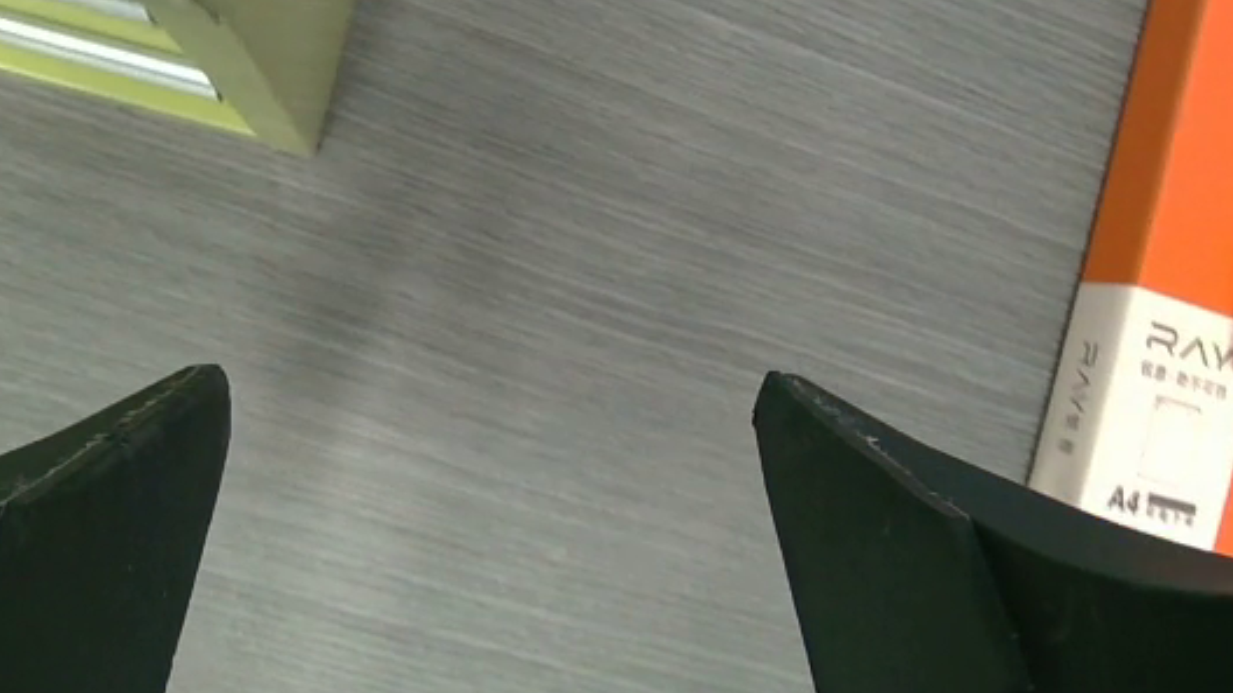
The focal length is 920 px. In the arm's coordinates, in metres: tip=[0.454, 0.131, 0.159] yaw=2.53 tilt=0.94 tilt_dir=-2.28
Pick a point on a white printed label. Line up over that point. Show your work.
White printed label: pixel (1157, 400)
Spot straight below the gripper: (439, 362)
Error right in the image ≈ 0.233 m
Error up in the image ≈ -0.012 m
Image right, in the arm's axes = (cos(yaw), sin(yaw)) = (cos(2.53), sin(2.53)) = (-0.819, 0.574)
Image up, in the arm's axes = (-sin(yaw), cos(yaw)) = (-0.574, -0.819)
Move = error right * image right + error up * image up = 0.233 * (-0.819, 0.574) + (-0.012) * (-0.574, -0.819) = (-0.184, 0.144) m
Goal = tip + move = (0.454, 0.131) + (-0.184, 0.144) = (0.270, 0.275) m
Length of the move = sqrt((-0.184)^2 + 0.144^2) = 0.234 m
Lined up before moving (within 0.02 m)? 0.234 >= 0.02, so no
